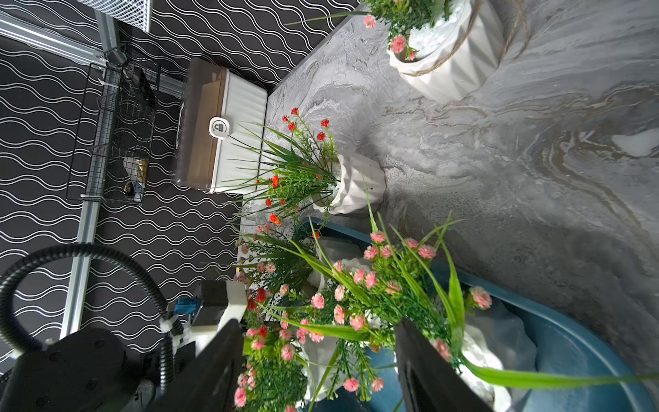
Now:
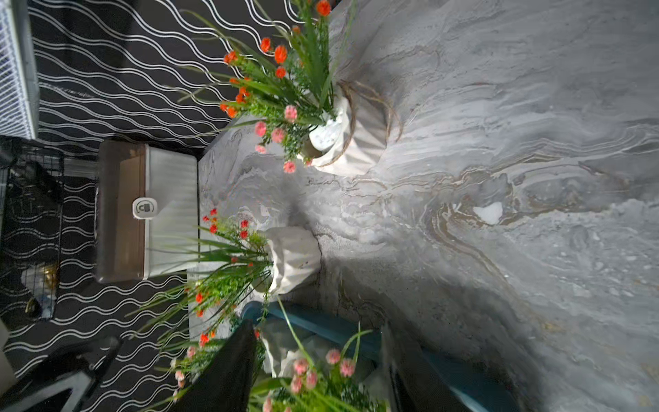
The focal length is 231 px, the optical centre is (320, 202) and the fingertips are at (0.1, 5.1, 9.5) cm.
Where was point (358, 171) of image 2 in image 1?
[456, 91]
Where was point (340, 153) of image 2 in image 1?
[447, 55]
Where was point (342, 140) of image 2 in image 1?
[454, 37]
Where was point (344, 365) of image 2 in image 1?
[424, 249]
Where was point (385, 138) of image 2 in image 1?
[500, 55]
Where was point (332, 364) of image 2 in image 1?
[409, 247]
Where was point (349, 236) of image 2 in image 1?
[424, 169]
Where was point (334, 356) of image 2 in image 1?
[412, 243]
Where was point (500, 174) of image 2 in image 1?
out of view
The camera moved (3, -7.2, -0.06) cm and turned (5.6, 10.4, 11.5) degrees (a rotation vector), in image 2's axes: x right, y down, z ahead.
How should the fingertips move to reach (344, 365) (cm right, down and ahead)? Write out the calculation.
In image 1: (424, 249)
Lens distortion: small
With the camera's turn undone = (424, 249) rotated by (-5.6, -10.4, -11.5) degrees = (388, 252)
Parallax in y = 252 − 365 = -113 px
Pixels from centre = 252 − 202 = 50 px
Depth = (focal length × move down − pixels from centre × move ahead) ÷ parallax = (231 × (-7.2) − 50 × (-0.06)) ÷ (-113) = (-1663.2 − (-3)) ÷ (-113) = -1660.2 ÷ (-113) = 14.7 cm
Right of the camera ≈ 1.6 cm
Down from the camera ≈ 9.7 cm
From the fingertips = (right, down, depth) − fingertips = (1.6, 9.7, 14.7) − (0.1, 5.1, 9.5) = (1.5, 4.6, 5.2) cm
Would closing now pinch that exact spot? no
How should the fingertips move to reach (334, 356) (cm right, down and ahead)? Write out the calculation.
In image 1: (412, 243)
Lens distortion: small
With the camera's turn undone = (412, 243) rotated by (-5.6, -10.4, -11.5) degrees = (376, 249)
Parallax in y = 249 − 356 = -107 px
Pixels from centre = 249 − 202 = 47 px
Depth = (focal length × move down − pixels from centre × move ahead) ÷ parallax = (231 × (-7.2) − 47 × (-0.06)) ÷ (-107) = (-1663.2 − (-2.82)) ÷ (-107) = -1660.38 ÷ (-107) = 15.5 cm
Right of the camera ≈ 1.0 cm
Down from the camera ≈ 9.7 cm
From the fingertips = (right, down, depth) − fingertips = (1.0, 9.7, 15.5) − (0.1, 5.1, 9.5) = (0.9, 4.6, 6.0) cm
Would closing now pinch that exact spot? no
